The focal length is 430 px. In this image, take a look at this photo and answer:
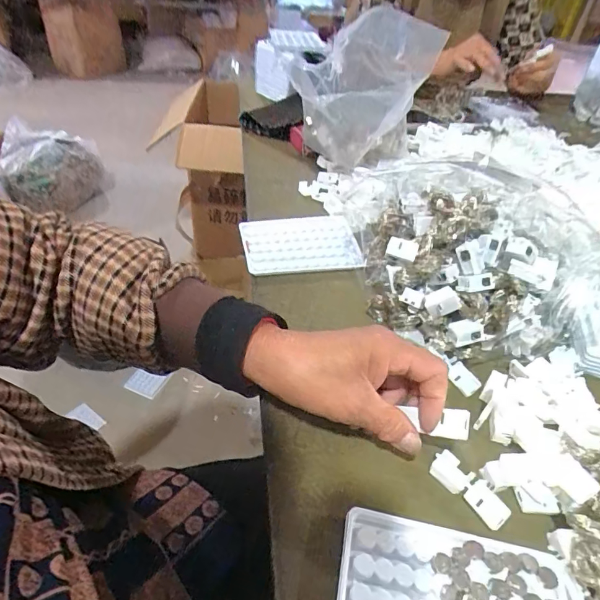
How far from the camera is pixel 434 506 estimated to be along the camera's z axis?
29.0 centimetres

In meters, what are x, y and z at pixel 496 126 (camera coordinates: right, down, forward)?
(0.389, -0.344, 0.845)

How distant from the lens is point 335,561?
25.9 centimetres

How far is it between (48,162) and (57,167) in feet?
0.13

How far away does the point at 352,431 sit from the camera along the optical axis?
326 mm

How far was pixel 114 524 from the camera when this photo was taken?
36.1cm

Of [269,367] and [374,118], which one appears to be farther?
[374,118]

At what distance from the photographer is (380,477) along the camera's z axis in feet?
1.00

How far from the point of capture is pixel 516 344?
0.38 meters

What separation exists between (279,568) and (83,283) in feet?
0.76

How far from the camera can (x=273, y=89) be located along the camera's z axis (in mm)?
808

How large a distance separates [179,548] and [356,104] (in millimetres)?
530

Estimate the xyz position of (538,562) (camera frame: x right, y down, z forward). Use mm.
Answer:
(145, 160, 260)

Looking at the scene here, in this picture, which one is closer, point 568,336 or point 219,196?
point 568,336

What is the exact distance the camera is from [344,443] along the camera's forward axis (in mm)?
320

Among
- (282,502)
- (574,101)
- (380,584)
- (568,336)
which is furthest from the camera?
(574,101)

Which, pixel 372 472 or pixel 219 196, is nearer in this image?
pixel 372 472

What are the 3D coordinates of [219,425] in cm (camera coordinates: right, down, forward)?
(-21.0, 32.5, 110.7)

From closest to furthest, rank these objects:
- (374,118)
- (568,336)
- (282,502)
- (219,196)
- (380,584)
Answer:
(380,584) < (282,502) < (568,336) < (374,118) < (219,196)

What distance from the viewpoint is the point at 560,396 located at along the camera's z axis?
0.35 meters

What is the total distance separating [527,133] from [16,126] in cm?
176.5

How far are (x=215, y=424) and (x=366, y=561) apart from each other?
90.7 cm

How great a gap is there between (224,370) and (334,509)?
4.75 inches
